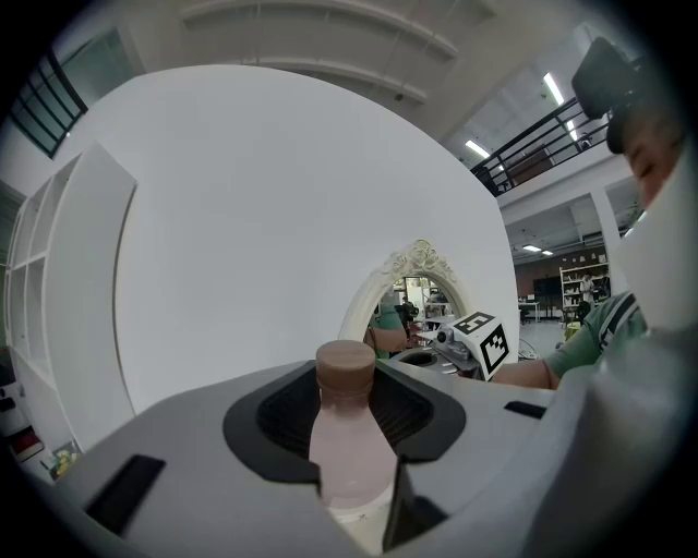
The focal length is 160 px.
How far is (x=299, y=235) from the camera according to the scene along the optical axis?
42.5cm

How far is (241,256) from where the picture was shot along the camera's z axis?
0.377 meters

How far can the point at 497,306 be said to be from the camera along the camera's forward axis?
0.648 m

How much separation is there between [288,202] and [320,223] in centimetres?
11.2

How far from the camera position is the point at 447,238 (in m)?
0.586

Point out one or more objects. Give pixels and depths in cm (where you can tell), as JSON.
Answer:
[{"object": "small container", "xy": [350, 436]}, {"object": "brown cap", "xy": [345, 366], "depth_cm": 9.2}]

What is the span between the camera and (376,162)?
0.538m

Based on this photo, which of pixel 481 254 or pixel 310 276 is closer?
pixel 310 276

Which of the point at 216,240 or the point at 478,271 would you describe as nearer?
the point at 216,240

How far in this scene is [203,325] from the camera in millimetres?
327

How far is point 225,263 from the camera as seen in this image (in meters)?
0.362

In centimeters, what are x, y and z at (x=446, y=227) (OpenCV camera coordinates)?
(40.1, -21.2, 59.5)

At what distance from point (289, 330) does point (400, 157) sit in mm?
767

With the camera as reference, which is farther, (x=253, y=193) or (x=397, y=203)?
(x=397, y=203)

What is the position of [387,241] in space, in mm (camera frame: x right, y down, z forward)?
(124, -118, 498)

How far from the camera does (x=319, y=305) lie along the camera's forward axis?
415mm

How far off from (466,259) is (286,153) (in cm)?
79.2

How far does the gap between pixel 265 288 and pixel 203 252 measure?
200 millimetres
